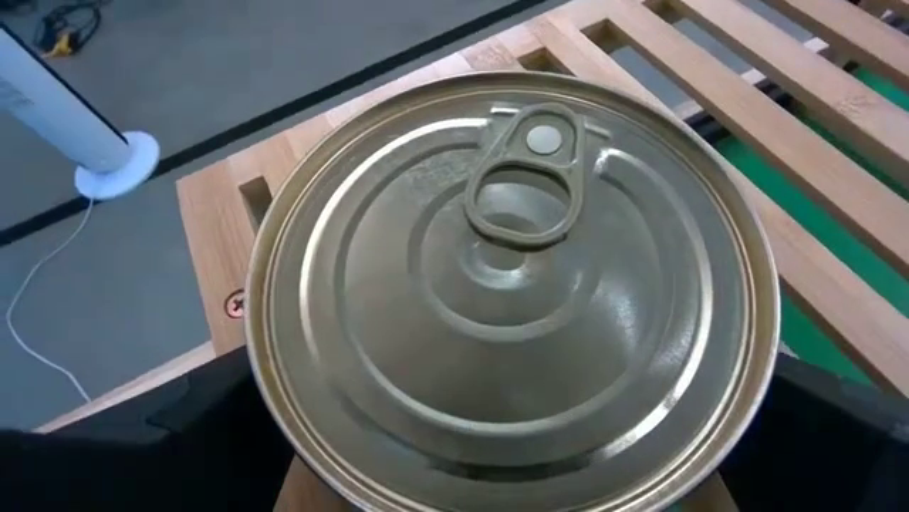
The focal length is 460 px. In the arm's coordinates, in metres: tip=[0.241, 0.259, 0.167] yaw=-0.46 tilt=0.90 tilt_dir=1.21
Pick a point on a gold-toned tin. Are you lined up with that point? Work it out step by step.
Gold-toned tin: pixel (512, 286)
Spot straight below the gripper: (500, 340)
Gap right in the image ≈ 0.004 m
Gap up in the image ≈ -0.003 m
Image right, in the arm's axes = (cos(yaw), sin(yaw)) = (cos(-0.46), sin(-0.46)) = (0.896, -0.444)
Image up, in the arm's axes = (-sin(yaw), cos(yaw)) = (0.444, 0.896)
Move = gap right × image right + gap up × image up = 0.004 × (0.896, -0.444) + (-0.003) × (0.444, 0.896) = (0.002, -0.004) m
Target = tip + move = (0.241, 0.259) + (0.002, -0.004) = (0.243, 0.255) m
Length of the move = √(0.002² + (-0.004)²) = 0.004 m
Lined up (within 0.02 m)? 0.004 < 0.02, so yes
